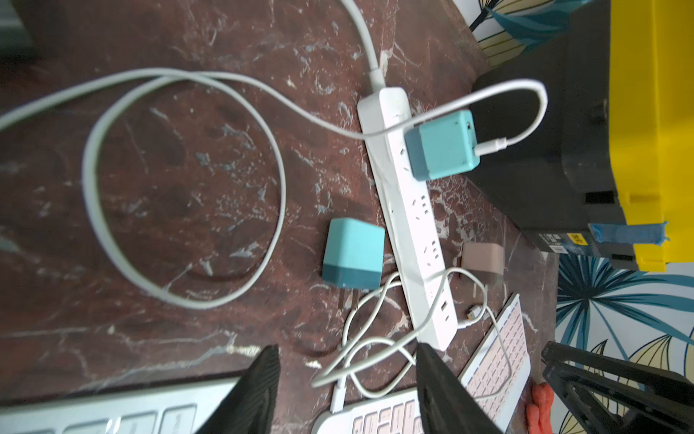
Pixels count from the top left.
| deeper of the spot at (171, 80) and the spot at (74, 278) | the spot at (171, 80) |
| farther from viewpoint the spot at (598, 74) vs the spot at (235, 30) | the spot at (598, 74) |
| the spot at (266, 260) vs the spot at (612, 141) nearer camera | the spot at (266, 260) |
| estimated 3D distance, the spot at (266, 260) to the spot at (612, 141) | 27.1 cm |
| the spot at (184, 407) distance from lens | 12.5 cm |
